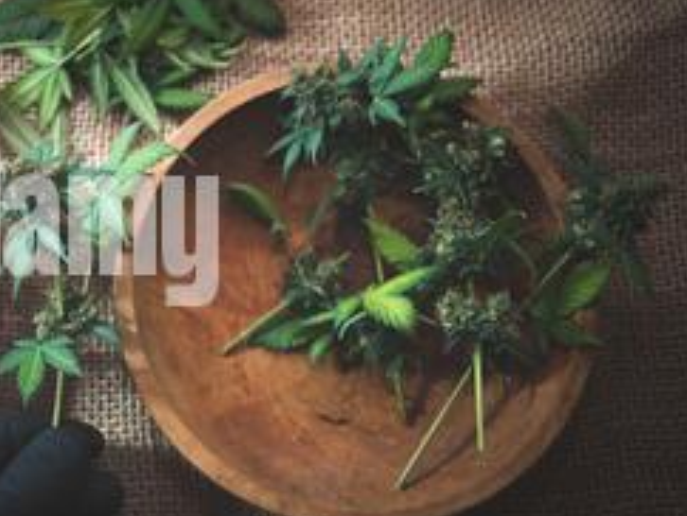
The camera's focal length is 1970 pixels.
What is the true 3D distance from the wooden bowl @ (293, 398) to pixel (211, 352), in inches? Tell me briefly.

Around 1.8 in, point to point.

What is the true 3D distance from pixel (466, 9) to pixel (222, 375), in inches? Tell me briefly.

Around 9.0 in, point to point.

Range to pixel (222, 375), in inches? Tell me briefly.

Looks like 37.2 in.

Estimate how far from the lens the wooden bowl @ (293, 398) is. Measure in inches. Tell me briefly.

Maybe 37.1 in.

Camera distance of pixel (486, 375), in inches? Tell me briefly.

Looks like 36.3 in.

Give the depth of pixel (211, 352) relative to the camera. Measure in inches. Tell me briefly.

Somewhere near 37.3 in.

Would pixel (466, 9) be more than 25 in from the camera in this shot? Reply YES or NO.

YES

